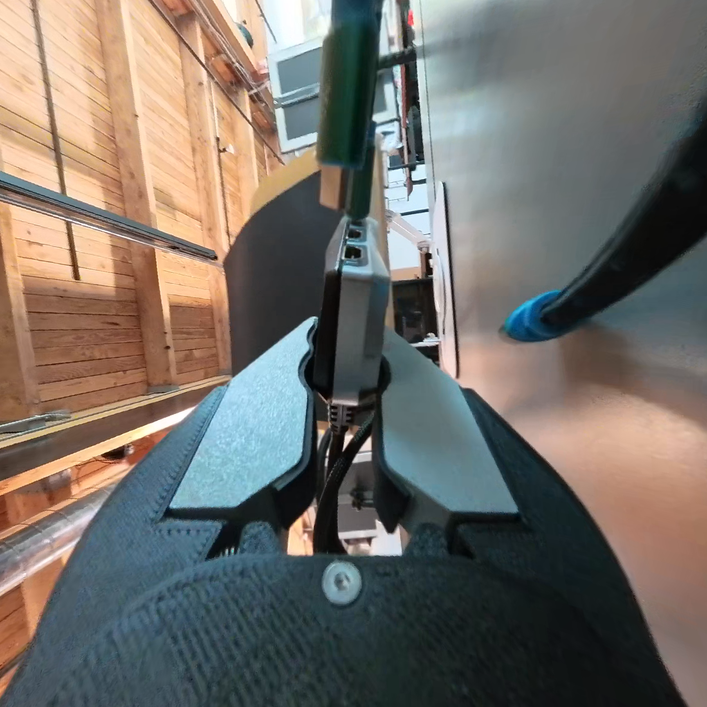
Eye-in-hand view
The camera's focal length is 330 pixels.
### Can you tell if point 427,305 is more than 90 centimetres away from the camera? (Y/N)
Y.

### Can you tell if the grey-and-black HDMI switch at 357,301 is more than 5 centimetres away from the camera? (Y/N)
Y.

### Can you tell if point 93,304 is more than 170 centimetres away from the camera? (Y/N)
Y.

### Can you tell if point 162,307 is more than 600 centimetres away from the camera? (Y/N)
N.

